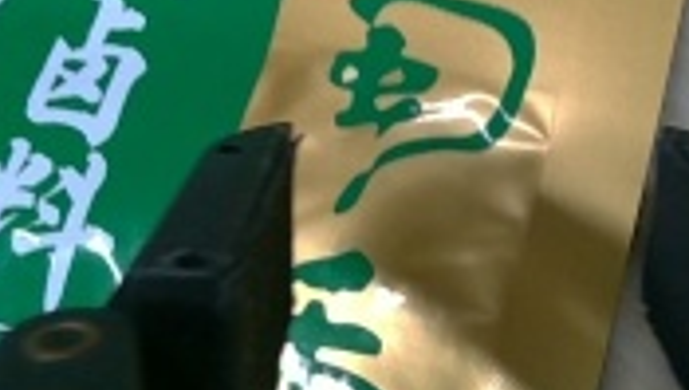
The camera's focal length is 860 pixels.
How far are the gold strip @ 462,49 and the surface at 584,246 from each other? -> about 3.2 cm
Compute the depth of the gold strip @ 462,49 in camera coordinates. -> about 11.9 cm
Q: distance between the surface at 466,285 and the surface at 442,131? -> about 2.1 cm
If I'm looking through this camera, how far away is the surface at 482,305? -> about 11.5 cm
